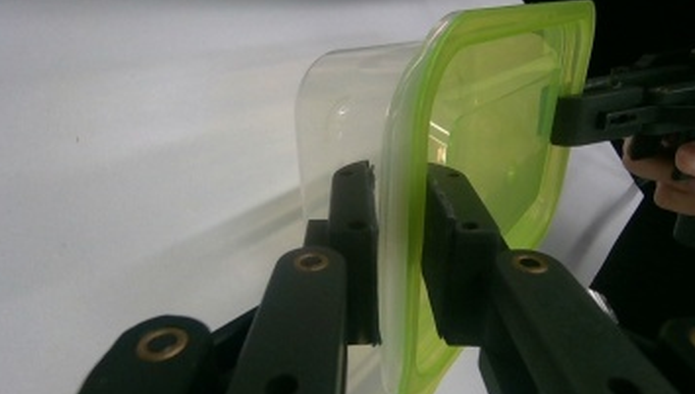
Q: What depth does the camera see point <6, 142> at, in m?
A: 0.139 m
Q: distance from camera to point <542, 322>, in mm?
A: 60 mm
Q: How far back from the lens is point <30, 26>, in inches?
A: 6.2 in
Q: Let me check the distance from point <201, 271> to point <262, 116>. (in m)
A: 0.081 m
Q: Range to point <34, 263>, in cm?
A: 13.0 cm
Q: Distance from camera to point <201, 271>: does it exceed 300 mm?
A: no
